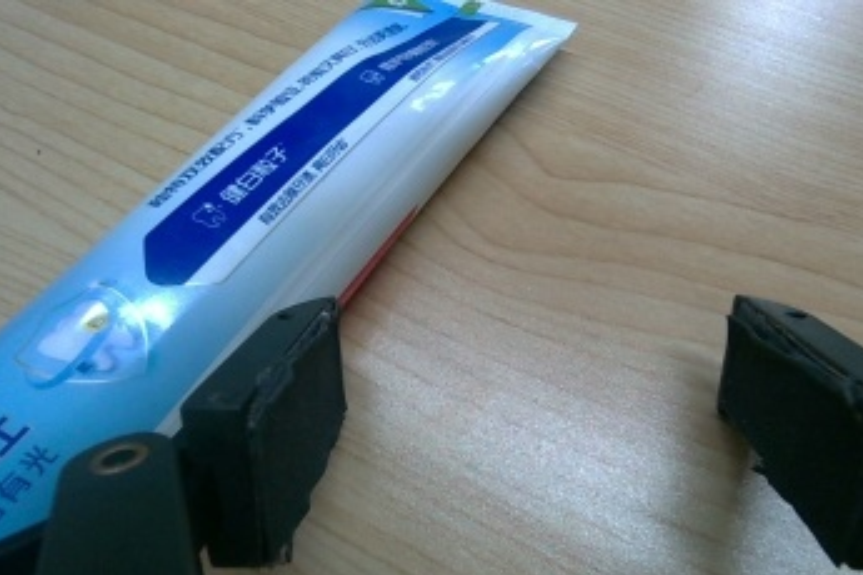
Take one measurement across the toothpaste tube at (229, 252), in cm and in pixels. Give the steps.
Actual size ≈ 3.0 cm
Endpoints: (166, 183), (278, 307)
Size in pixels = √((278 − 166)² + (307 − 183)²) = 167 px
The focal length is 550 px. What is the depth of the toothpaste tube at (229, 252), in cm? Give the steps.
Depth = focal length × actual size ÷ size in pixels = 550 × 3.0 ÷ 167 = 9.9 cm
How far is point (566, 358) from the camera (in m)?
0.11
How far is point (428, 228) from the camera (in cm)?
12.7
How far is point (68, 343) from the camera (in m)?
0.08
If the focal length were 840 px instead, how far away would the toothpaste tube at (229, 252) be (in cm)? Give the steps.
Depth = focal length × actual size ÷ size in pixels = 840 × 3.0 ÷ 167 = 15.1 cm
